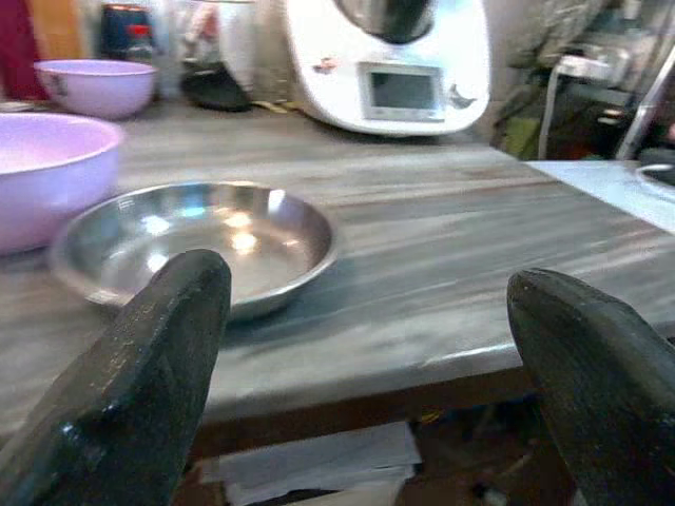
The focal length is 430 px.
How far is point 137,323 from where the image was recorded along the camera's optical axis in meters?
0.067

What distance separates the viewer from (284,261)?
277mm

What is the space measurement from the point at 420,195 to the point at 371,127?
0.582ft

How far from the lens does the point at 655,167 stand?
0.560 meters

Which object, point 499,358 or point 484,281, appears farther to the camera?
point 484,281

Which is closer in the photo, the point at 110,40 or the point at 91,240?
the point at 91,240

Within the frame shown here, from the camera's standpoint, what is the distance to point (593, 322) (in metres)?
0.073

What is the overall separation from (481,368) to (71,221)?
25.0cm

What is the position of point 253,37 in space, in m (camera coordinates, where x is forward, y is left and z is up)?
(0.692, 0.141, 0.350)

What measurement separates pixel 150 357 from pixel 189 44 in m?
0.732

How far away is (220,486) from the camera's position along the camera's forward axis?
2.069 ft

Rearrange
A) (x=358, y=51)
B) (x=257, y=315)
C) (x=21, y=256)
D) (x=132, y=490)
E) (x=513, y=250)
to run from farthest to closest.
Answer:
(x=358, y=51) → (x=513, y=250) → (x=21, y=256) → (x=257, y=315) → (x=132, y=490)

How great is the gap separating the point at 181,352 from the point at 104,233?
21.6cm

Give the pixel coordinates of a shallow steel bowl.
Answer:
(195, 242)

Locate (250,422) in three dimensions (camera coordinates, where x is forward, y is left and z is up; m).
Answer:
(0.193, 0.041, -0.077)

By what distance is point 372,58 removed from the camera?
57.0 cm

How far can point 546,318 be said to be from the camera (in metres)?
0.085

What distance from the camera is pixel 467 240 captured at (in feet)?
1.113

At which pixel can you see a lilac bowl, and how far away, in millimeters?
(42, 174), 225 millimeters
